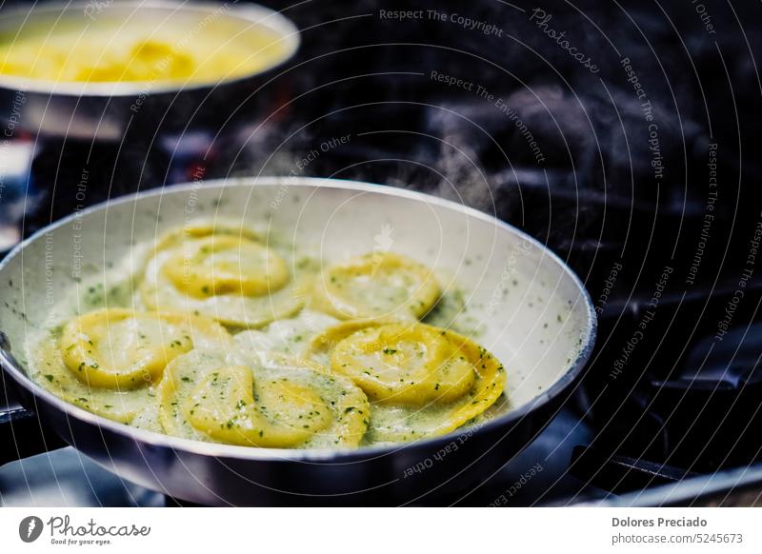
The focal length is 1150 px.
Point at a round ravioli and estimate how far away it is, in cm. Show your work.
Location: (259, 401)
Opposite edges: (158, 389), (368, 414)
Size in pixels = √((368 − 158)² + (414 − 389)²) = 211 px
True size ≈ 9.3 cm
Distance = focal length × true size / size in pixels = 1150 × 9.3 / 211 = 50.7 cm
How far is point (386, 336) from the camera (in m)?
0.558
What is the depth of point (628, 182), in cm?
70.8
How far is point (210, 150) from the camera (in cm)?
74.9
